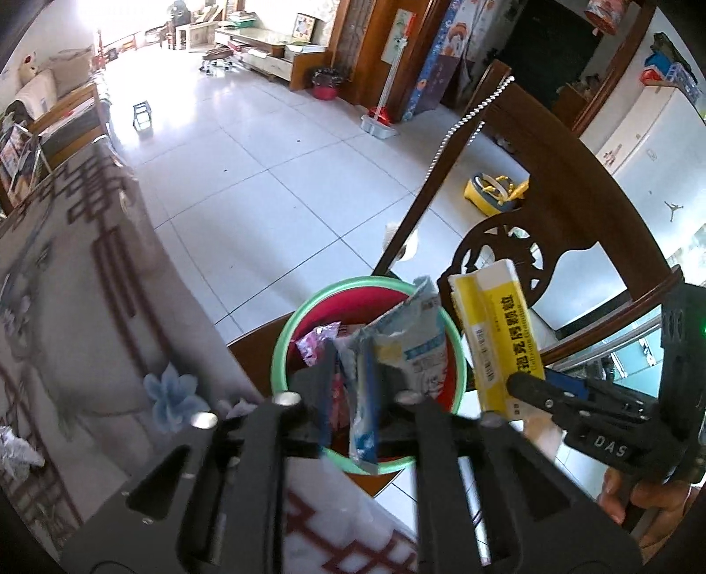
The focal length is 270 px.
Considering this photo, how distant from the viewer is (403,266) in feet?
4.191

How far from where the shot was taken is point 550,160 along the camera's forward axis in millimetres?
278

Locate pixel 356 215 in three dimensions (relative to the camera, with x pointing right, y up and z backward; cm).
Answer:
(2.7, 31.5, -136.2)

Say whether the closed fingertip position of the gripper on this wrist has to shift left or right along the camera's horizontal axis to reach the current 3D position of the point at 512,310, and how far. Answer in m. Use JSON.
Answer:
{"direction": "right", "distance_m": 0.109}

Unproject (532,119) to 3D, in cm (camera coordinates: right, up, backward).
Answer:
(25.3, 22.0, -26.8)

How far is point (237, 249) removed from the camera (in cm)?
110.6

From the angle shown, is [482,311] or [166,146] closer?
[482,311]

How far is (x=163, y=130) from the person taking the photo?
1433 mm

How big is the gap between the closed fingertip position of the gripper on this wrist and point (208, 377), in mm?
141

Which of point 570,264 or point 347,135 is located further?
point 347,135

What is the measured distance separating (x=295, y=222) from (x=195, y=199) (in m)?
0.555

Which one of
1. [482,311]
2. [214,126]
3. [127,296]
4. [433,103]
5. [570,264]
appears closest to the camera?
[482,311]

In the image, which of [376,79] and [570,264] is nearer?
[570,264]

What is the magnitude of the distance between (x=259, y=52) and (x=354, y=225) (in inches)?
86.19

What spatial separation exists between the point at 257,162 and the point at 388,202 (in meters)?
0.789

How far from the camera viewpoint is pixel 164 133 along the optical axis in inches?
55.80

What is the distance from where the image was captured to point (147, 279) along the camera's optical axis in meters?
0.215

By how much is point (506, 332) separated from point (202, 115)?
229.2 cm

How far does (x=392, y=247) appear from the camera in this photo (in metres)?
0.542

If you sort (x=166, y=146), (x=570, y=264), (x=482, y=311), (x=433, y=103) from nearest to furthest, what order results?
1. (x=482, y=311)
2. (x=570, y=264)
3. (x=166, y=146)
4. (x=433, y=103)

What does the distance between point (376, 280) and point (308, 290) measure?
0.761 meters

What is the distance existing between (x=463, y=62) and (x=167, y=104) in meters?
2.831

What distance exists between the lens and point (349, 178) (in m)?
1.490

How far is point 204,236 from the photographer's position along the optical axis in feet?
3.597

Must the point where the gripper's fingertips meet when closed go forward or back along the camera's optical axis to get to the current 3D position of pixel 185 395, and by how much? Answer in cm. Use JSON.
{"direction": "forward", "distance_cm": 4.7}

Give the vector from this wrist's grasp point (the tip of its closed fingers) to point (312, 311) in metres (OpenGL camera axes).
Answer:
(-0.048, -0.008, -0.208)

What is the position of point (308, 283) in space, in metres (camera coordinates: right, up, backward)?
(-0.174, -0.025, -1.111)
